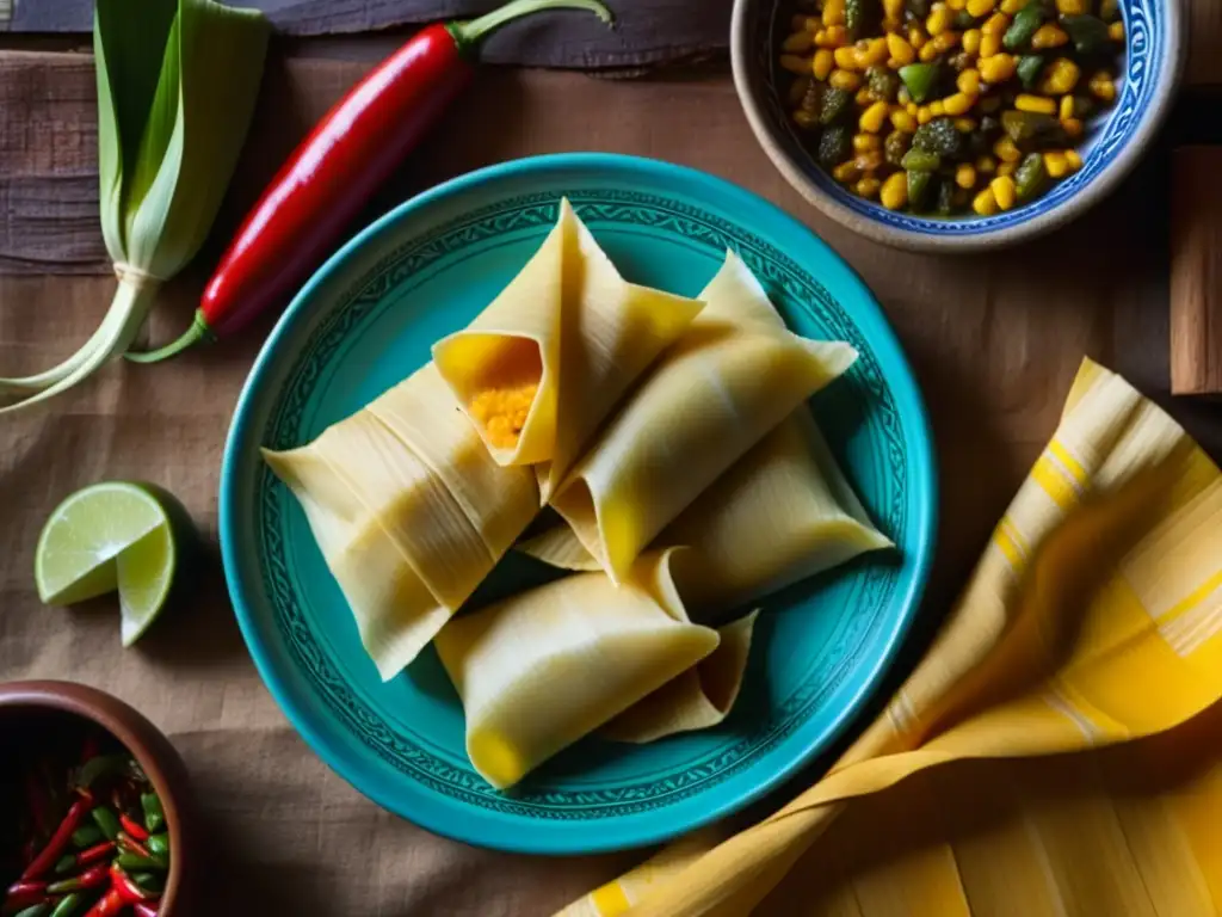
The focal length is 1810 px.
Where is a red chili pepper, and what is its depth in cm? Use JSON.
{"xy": [59, 838], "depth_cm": 63.7}
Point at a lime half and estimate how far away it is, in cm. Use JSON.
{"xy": [113, 551], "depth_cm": 65.1}
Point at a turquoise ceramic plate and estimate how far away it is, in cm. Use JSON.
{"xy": [396, 336], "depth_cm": 66.3}
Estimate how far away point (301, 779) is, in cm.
67.1
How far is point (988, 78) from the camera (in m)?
0.63
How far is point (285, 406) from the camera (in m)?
0.66
